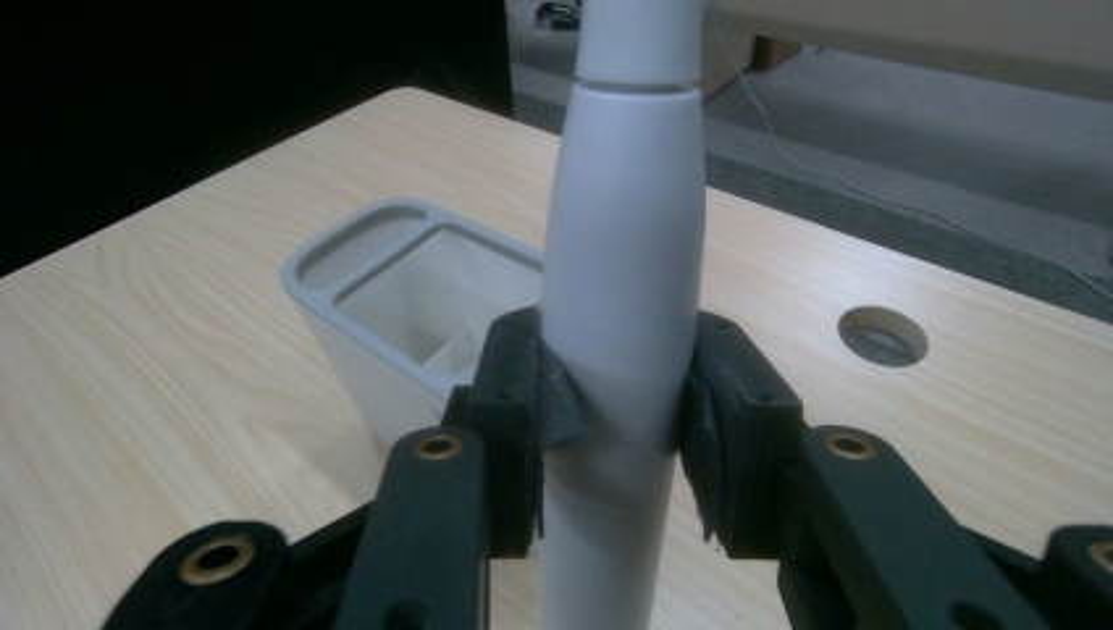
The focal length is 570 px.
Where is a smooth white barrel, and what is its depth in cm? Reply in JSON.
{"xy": [623, 248], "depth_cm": 7.9}
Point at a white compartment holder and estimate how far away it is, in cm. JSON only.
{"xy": [402, 282], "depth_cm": 26.9}
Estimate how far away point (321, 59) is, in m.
1.06
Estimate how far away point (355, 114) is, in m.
0.60
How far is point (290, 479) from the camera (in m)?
0.30
